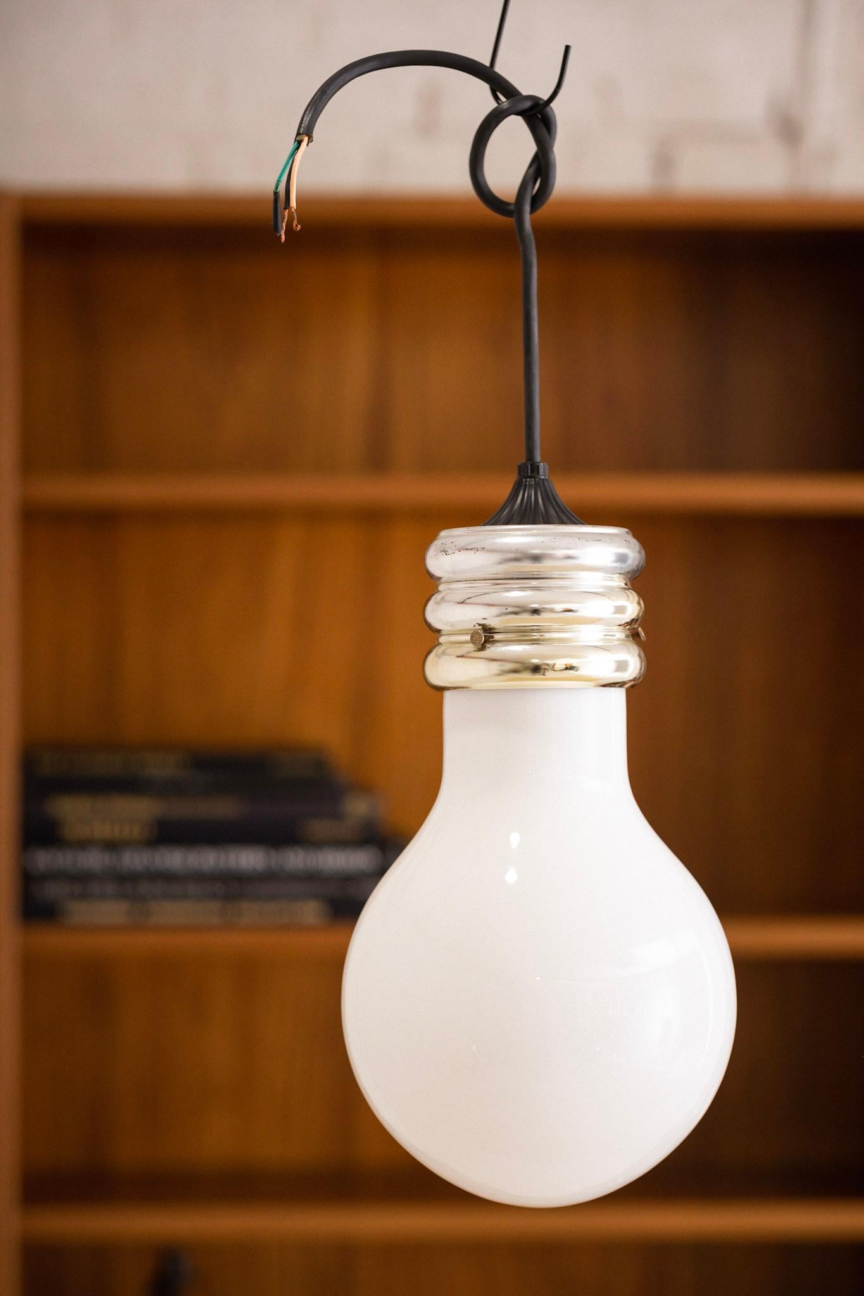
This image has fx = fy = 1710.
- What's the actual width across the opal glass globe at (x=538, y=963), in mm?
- That'd be about 197 millimetres.
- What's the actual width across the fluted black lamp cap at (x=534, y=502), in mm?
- That'd be about 44 millimetres.
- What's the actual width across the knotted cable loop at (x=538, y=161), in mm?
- That'd be about 49 millimetres.
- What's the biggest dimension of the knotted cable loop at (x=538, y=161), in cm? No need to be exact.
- It measures roughly 7 centimetres.
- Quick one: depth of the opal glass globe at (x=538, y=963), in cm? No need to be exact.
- Its depth is about 86 centimetres.
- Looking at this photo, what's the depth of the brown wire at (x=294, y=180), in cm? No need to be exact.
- Close to 96 centimetres.
